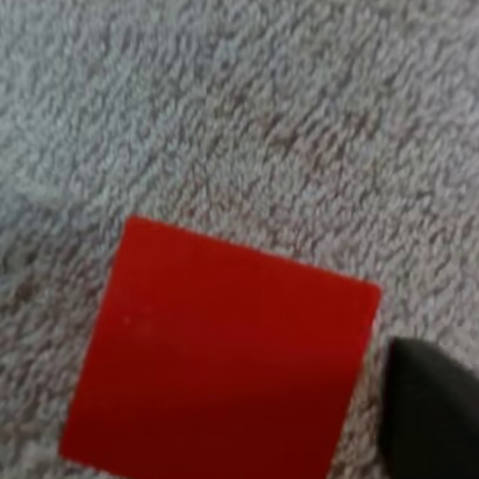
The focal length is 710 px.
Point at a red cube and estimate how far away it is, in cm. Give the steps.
Location: (224, 355)
Edge pixels: (93, 335), (346, 411)
Apparent size = sqrt((346 - 93)^2 + (411 - 335)^2) = 264 px
True size ≈ 3.9 cm
Depth = focal length * true size / apparent size = 710 * 3.9 / 264 = 10.5 cm
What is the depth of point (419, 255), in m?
0.135
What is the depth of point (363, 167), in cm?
13.6
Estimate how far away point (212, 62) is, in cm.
14.0
